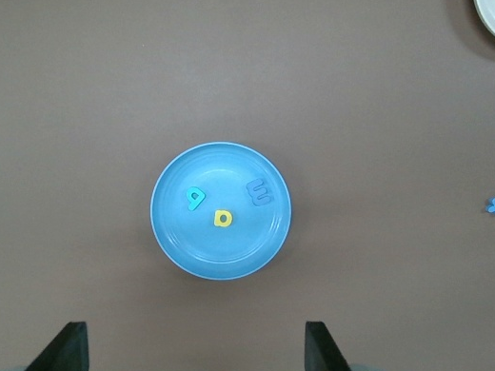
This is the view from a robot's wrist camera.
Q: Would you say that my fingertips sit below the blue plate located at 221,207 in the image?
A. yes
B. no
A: A.
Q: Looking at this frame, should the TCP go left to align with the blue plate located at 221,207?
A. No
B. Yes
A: A.
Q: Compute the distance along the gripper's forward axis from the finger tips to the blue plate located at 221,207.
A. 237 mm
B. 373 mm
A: B.
